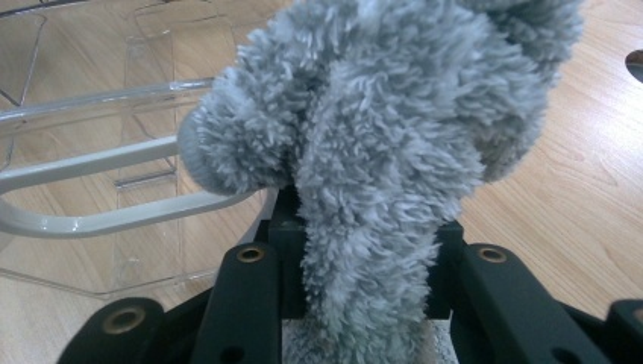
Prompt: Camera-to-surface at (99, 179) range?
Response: ~9.2 inches

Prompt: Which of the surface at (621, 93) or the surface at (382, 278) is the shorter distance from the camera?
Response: the surface at (382, 278)

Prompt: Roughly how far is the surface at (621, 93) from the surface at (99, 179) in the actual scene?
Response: ~16.0 inches

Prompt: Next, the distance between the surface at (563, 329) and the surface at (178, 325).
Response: ~2.6 inches

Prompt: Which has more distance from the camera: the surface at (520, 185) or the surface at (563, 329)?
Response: the surface at (520, 185)

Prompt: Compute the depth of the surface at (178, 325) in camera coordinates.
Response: ~2.5 inches

